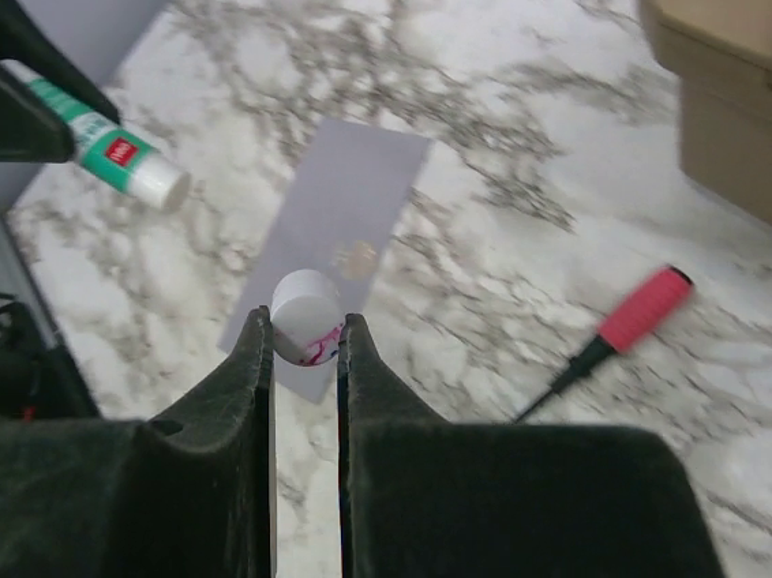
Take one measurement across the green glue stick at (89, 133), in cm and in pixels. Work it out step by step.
Actual size ~ 1.6 cm
Edge pixels: (75, 156), (101, 115)
Size in the image = sqrt((101 - 75)**2 + (156 - 115)**2) = 49 px
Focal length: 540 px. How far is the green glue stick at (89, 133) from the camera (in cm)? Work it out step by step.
Depth = focal length * actual size / size in the image = 540 * 1.6 / 49 = 17.6 cm
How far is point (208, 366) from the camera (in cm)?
45.4
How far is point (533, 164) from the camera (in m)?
0.372
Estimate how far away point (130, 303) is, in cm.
52.3
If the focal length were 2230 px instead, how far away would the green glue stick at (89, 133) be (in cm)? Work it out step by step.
Depth = focal length * actual size / size in the image = 2230 * 1.6 / 49 = 72.8 cm
